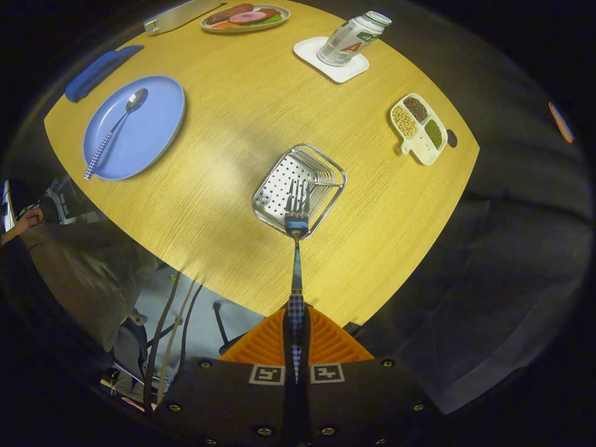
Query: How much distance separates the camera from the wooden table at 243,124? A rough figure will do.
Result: Approximately 26 cm
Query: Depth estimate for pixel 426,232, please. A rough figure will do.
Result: Approximately 40 cm
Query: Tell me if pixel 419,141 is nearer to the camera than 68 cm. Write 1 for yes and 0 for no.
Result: 1
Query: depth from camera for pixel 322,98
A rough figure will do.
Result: Approximately 28 cm
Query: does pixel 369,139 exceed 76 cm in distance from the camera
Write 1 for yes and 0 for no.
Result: 0
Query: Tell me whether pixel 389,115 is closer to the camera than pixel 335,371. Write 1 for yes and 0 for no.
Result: 0
